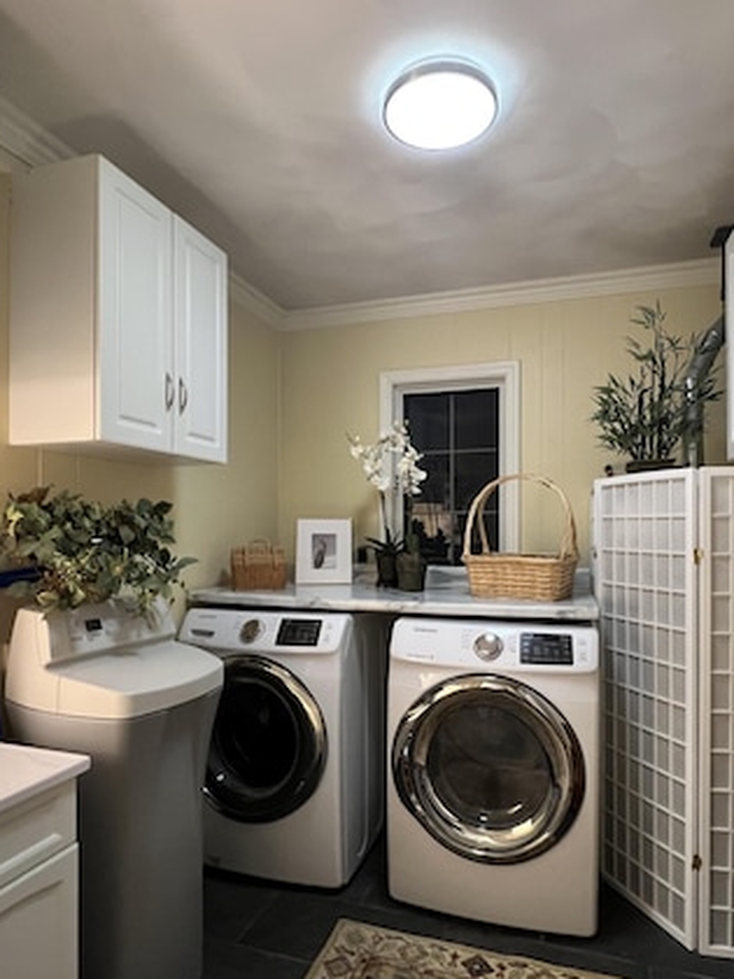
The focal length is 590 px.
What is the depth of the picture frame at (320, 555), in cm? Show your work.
Endpoints: (321, 518), (321, 585)
True size ≈ 30.5 cm
Size in the image = 585 − 518 = 67 px
Distance from the camera = focal length × true size / size in the image = 590 × 30.5 / 67 = 268.6 cm
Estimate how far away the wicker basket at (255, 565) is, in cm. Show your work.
Endpoints: (229, 565), (287, 565)
True size ≈ 25.8 cm
Size in the image = 287 − 229 = 58 px
Distance from the camera = focal length × true size / size in the image = 590 × 25.8 / 58 = 262.4 cm
